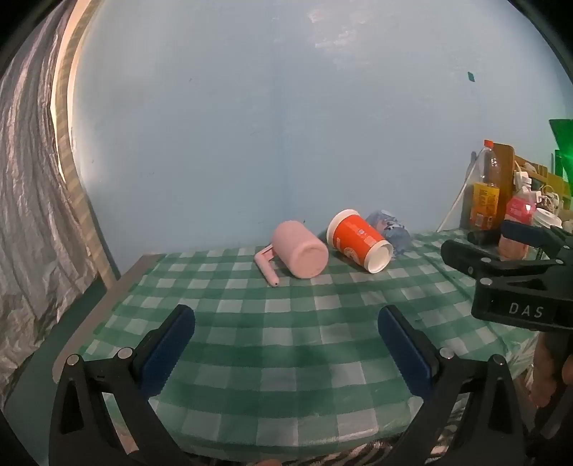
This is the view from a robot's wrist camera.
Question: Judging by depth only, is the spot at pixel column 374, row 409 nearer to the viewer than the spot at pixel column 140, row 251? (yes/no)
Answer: Yes.

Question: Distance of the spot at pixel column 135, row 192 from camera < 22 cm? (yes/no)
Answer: No.

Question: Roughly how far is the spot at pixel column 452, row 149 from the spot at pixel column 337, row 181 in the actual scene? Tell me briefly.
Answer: Straight line: 35.4 cm.

